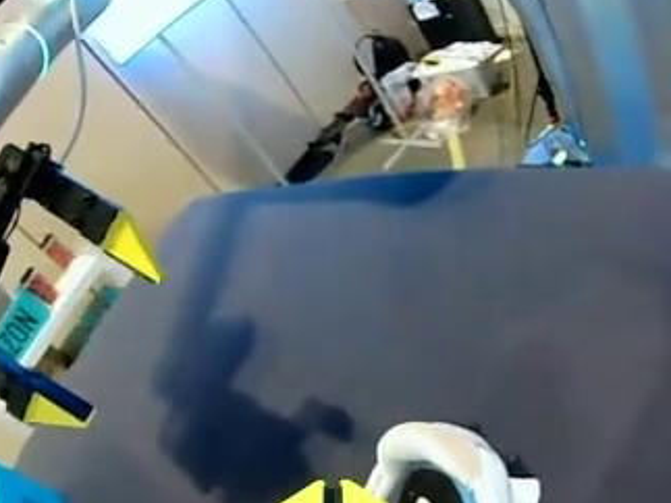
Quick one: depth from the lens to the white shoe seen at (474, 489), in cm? 17.9 cm
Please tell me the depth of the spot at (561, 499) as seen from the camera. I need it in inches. 8.8 in
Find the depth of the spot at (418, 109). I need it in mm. 2322 mm
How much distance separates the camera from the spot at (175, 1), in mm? 1539 mm
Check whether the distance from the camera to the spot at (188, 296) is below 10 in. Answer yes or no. no
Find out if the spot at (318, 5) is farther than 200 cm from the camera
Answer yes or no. yes
